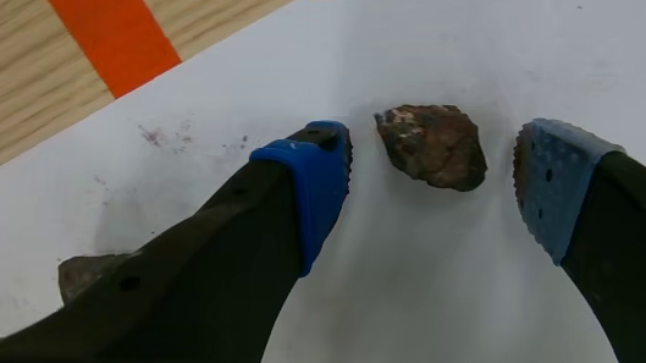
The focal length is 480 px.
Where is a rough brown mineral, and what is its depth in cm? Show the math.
Location: (431, 146)
Edge pixels: (384, 146), (482, 149)
Size in pixels = sqrt((482 - 384)**2 + (149 - 146)**2) = 98 px
Physical size ~ 2.2 cm
Depth = focal length * physical size / size in pixels = 480 * 2.2 / 98 = 10.8 cm
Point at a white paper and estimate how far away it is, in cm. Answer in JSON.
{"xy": [524, 1], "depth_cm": 11.4}
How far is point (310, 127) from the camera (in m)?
0.122
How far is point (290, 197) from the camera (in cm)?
10.4
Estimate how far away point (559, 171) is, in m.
0.112
